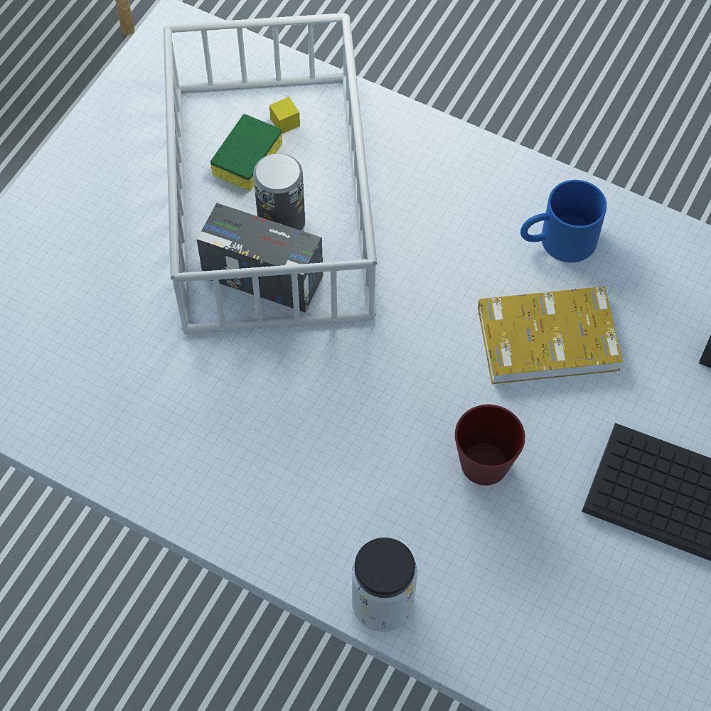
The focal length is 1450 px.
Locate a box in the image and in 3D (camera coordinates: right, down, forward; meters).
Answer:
(259, 249), at (-0.125, -0.139, 1.892)

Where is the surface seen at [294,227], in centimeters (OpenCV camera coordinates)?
(-8.4, -17.6, 198.9)

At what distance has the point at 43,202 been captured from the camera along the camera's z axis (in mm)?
2043

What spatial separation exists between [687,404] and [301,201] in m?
0.579

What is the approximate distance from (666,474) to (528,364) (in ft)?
0.742

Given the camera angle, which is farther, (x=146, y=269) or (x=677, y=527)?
(x=146, y=269)

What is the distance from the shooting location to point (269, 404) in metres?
1.888

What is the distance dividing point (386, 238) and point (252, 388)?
11.68 inches

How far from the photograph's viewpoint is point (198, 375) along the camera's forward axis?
190.9 centimetres

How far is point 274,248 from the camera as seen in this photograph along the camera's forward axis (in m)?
1.893

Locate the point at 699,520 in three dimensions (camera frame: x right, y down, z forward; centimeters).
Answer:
(42.6, 20.5, 179.1)

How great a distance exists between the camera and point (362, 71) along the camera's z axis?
308.1cm

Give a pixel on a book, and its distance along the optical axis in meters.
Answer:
(549, 335), 1.911 meters

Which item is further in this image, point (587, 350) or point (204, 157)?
point (204, 157)

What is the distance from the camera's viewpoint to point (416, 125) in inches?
83.10

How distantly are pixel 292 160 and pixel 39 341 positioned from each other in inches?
16.39

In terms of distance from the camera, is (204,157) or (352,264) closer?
(352,264)

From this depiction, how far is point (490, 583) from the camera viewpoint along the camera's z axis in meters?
1.769

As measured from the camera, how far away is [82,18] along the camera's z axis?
10.342 feet
